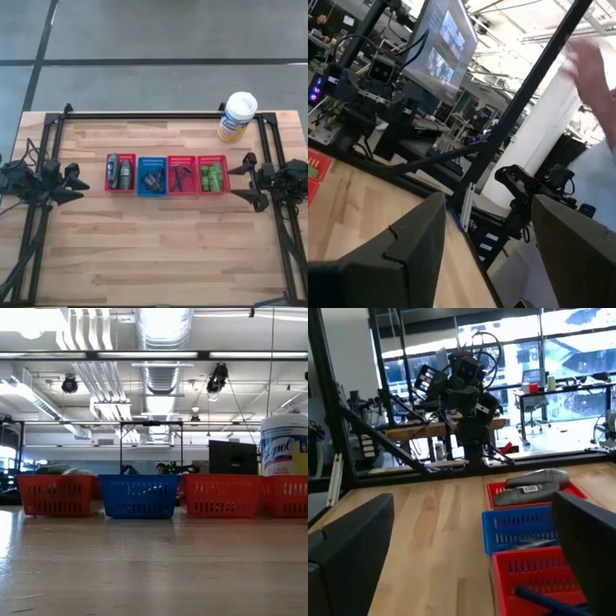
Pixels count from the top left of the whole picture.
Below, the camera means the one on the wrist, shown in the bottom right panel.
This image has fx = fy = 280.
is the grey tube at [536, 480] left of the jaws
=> No
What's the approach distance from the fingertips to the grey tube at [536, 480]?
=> That'd be 35.2 centimeters.
